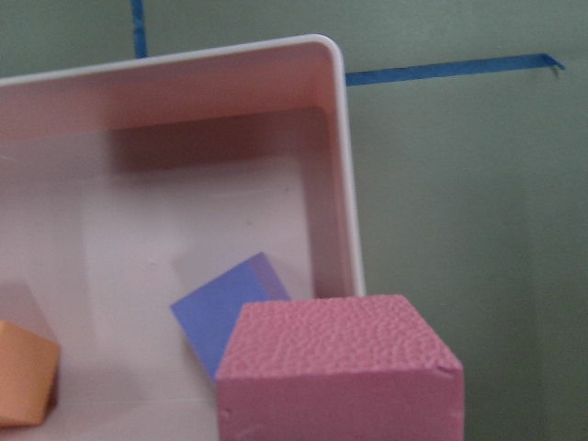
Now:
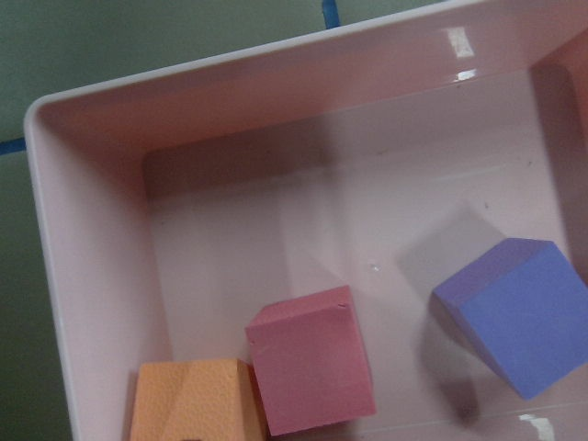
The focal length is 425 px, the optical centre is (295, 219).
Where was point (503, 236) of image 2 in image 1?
[260, 250]
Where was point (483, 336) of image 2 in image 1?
[184, 331]
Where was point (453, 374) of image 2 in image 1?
hidden
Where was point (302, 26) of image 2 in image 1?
[115, 48]
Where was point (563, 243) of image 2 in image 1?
[307, 260]
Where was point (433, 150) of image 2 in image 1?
[210, 169]
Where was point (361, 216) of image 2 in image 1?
[146, 220]
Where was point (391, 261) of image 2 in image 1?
[167, 261]
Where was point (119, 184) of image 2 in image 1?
out of view
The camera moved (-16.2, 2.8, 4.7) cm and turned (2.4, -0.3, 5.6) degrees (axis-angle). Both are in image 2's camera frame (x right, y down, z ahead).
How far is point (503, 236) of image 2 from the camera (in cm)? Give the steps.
Same point in image 1: (260, 250)
Lens distortion: small
Corrected for the turn = (260, 250) rotated by (-2.4, 0.3, -5.6) degrees = (266, 271)
Disparity in x = 266 − 503 = -237 px
Pixels from centre = 266 − 295 = -29 px
Depth = (focal length × move right − pixels from centre × move ahead) / disparity = (425 × (-16.2) − (-29) × 4.7) / (-237) = (-6885 − (-136.3)) / (-237) = -6748.7 / (-237) = 28.5 cm
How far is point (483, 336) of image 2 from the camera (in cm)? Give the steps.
Same point in image 1: (184, 331)
Lens distortion: small
Corrected for the turn = (184, 331) rotated by (-2.4, 0.3, -5.6) degrees = (197, 360)
Disparity in x = 197 − 483 = -286 px
Pixels from centre = 197 − 295 = -98 px
Depth = (focal length × move right − pixels from centre × move ahead) / disparity = (425 × (-16.2) − (-98) × 4.7) / (-286) = (-6885 − (-460.6)) / (-286) = -6424.4 / (-286) = 22.5 cm
